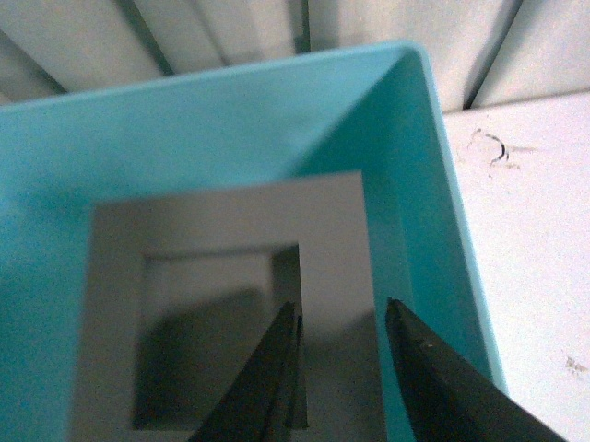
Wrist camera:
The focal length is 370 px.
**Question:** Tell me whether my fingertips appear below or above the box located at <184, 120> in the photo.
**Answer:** below

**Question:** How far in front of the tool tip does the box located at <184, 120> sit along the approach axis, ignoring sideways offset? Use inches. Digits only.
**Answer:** 5.2

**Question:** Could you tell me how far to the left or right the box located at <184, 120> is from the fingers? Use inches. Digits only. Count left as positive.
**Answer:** 2.8

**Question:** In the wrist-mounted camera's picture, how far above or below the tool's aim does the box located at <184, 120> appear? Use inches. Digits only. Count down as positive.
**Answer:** -0.7

